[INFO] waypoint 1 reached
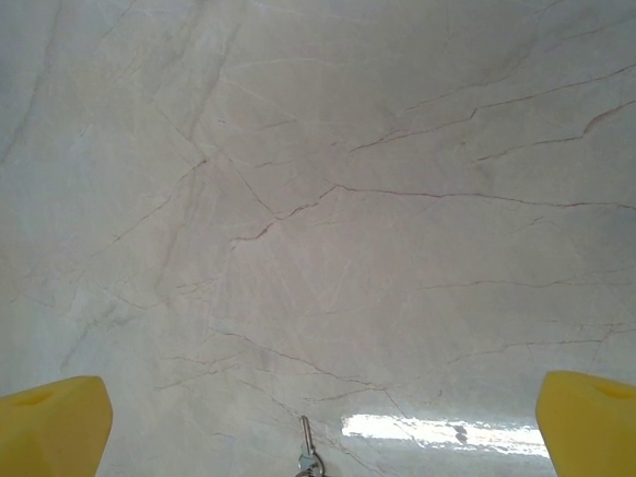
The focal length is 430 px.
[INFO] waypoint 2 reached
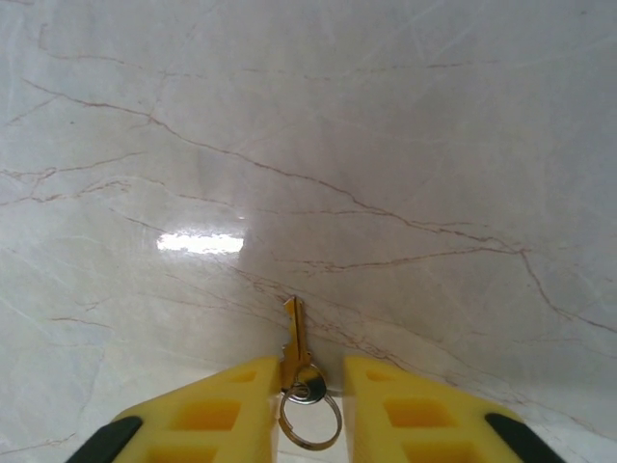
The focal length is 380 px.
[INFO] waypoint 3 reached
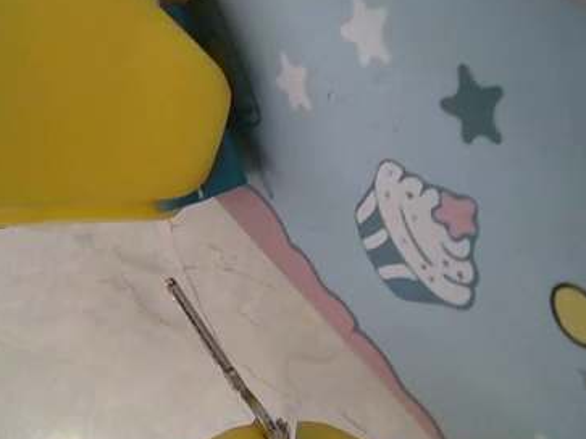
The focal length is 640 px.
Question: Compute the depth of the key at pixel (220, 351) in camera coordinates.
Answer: 179 mm

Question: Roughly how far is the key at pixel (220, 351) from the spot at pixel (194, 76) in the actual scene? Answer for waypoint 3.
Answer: 117 mm

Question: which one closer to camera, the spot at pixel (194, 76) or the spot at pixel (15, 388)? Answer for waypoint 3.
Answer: the spot at pixel (194, 76)

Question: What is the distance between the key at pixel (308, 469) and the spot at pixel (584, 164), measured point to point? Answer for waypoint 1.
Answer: 172 mm

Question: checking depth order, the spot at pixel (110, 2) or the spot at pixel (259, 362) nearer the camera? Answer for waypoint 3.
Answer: the spot at pixel (110, 2)

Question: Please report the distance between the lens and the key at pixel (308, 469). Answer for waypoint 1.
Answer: 202 mm

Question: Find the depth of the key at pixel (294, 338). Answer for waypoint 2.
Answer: 88 mm

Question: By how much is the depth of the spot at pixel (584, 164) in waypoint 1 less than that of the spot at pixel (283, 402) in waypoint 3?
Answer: 40 mm

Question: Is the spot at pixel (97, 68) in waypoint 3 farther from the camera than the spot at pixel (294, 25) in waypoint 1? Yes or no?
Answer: no

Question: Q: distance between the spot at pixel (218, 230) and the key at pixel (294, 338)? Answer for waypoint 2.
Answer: 31 mm

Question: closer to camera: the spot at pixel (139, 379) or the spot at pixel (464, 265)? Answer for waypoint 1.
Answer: the spot at pixel (464, 265)

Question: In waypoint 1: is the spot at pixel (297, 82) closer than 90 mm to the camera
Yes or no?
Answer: no

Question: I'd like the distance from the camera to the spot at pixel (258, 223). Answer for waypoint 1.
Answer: 208 mm

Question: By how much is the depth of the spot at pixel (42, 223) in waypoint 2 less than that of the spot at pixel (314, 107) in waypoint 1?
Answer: 95 mm

